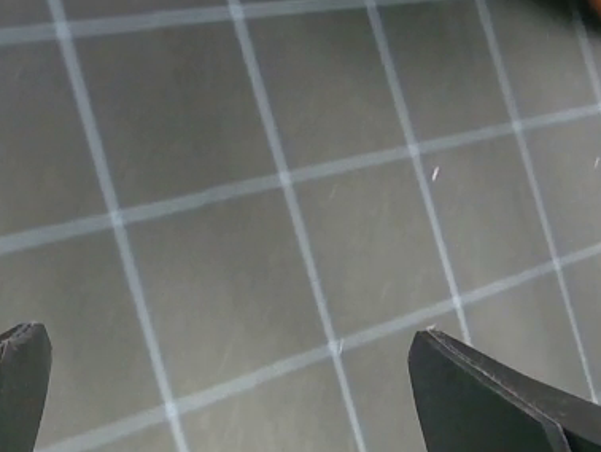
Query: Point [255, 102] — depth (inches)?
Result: 15.3in
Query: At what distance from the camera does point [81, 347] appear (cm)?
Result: 31.2cm
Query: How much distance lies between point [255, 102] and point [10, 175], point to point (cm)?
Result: 15.2cm
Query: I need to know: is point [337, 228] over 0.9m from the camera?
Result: no
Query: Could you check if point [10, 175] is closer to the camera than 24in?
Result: yes
